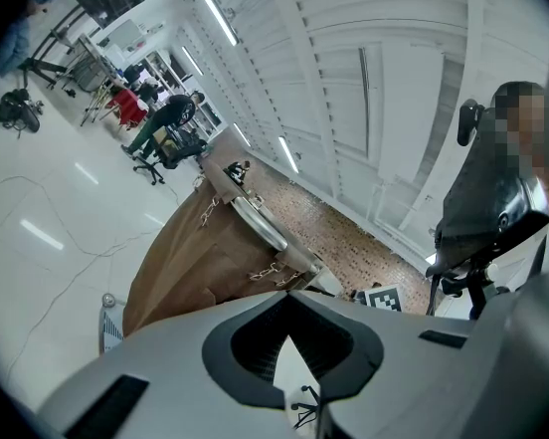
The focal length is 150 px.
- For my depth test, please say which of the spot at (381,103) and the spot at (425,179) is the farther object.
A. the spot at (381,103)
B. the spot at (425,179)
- B
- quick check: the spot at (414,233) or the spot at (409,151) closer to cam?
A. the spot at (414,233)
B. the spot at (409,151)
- B
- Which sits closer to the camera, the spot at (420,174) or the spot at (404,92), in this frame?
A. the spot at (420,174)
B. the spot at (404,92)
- B
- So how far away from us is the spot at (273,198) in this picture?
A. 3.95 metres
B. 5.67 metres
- A
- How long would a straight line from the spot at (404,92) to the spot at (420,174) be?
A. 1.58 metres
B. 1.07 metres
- B
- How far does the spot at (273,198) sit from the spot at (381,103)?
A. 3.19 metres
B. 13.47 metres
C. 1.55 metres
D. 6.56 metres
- A
